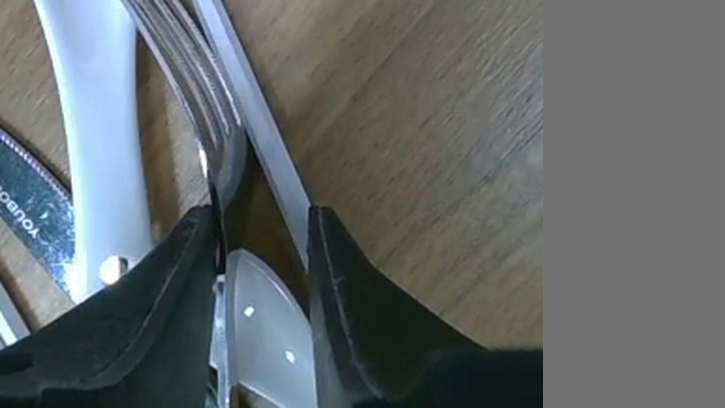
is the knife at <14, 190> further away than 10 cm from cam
yes
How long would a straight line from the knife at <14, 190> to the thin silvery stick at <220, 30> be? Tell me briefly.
6.1 cm
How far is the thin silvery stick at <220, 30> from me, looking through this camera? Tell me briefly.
It's about 14.9 cm away.
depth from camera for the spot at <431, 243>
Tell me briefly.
It's 15.9 cm away.
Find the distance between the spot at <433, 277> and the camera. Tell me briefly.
Roughly 16.1 cm from the viewpoint.
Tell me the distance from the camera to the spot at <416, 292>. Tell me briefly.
Estimated at 16.2 cm.
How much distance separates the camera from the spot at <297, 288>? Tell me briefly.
That's 16.3 cm.
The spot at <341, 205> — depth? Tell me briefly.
That's 15.9 cm.
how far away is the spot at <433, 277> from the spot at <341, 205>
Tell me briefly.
Just about 2.5 cm.
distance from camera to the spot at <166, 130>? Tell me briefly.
16.0 cm from the camera.
